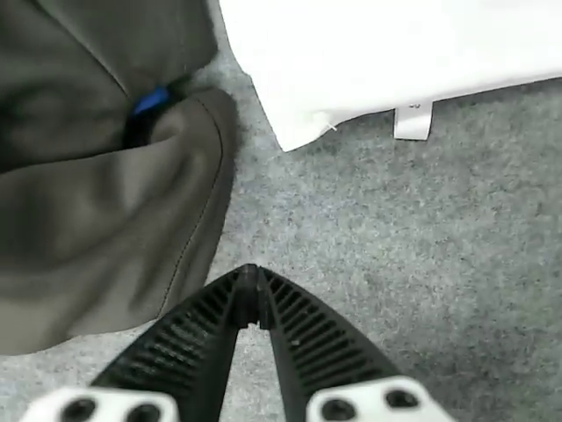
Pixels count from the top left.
1. Could you estimate how far the spot at (553, 338) is from the camera? (in mm) Just the number.
188
2. The dark olive shirt at (87, 177): less than 300 millimeters from camera? (yes/no)
yes
3. Find the depth of the spot at (154, 134). (in mm) Just the number.
154
4. Check which of the spot at (458, 315) and the spot at (104, 403) is farther from the camera.
spot at (458, 315)
5. I need to know: is the spot at (386, 286) over 300 millimeters from the camera? (yes/no)
no
6. Which has the larger depth value, the spot at (49, 219) or the spot at (163, 301)?
spot at (163, 301)
